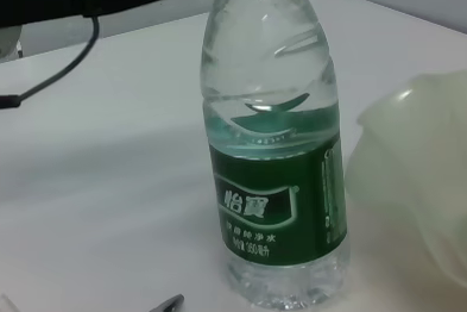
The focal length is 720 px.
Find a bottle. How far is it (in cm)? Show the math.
Position in the image: (267, 74)
Edge pixels: (204, 117), (337, 102)
Size in pixels = √((337 - 204)² + (117 - 102)²) = 134 px
True size ≈ 5.8 cm
Depth = focal length · true size / size in pixels = 720 · 5.8 / 134 = 31.2 cm
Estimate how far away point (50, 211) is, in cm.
44.7
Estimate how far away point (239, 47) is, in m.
0.295
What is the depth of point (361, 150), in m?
0.346
